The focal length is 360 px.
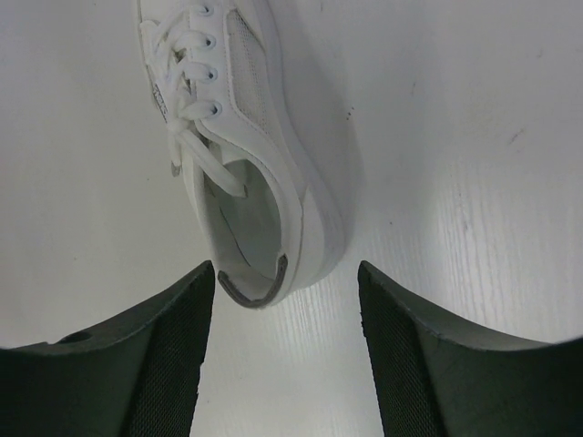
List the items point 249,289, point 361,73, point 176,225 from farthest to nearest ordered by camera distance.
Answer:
point 176,225 → point 361,73 → point 249,289

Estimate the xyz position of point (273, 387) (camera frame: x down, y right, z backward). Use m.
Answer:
(0.137, -0.013, -0.288)

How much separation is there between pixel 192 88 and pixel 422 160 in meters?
0.14

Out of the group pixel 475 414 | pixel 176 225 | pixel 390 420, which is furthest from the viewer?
pixel 176 225

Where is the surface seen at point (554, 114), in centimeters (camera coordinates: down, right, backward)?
(-5.7, 14.3, -19.0)

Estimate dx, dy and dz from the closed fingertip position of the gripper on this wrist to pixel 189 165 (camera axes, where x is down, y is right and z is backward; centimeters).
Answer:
(-4.9, -5.1, -3.7)

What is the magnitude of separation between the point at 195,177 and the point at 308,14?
12.7cm

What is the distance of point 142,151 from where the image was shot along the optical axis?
283 millimetres

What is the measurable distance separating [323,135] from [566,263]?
0.16m

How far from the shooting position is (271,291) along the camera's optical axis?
0.590ft

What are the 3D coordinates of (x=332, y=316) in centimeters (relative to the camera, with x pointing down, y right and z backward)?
(7.0, 3.1, -25.8)

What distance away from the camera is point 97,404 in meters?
0.06

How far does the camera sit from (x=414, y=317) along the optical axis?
87mm

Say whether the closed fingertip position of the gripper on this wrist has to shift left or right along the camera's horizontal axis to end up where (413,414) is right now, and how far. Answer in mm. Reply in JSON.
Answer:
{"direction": "right", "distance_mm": 31}

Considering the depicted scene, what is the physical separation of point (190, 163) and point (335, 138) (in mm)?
96

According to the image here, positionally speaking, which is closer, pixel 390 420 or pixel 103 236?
pixel 390 420

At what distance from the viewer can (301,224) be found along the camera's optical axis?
0.18 m

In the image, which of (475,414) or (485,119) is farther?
(485,119)

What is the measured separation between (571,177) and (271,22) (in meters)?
0.20

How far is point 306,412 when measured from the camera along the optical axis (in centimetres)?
28.3

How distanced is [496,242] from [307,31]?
0.17 metres

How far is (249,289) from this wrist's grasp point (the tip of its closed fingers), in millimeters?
50

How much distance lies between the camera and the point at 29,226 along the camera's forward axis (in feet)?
1.13

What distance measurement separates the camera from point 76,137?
303mm

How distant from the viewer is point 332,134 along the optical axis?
0.23 m

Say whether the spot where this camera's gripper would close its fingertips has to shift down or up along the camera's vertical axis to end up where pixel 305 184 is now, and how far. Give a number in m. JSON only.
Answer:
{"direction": "up", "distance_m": 0.040}

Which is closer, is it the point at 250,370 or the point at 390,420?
the point at 390,420
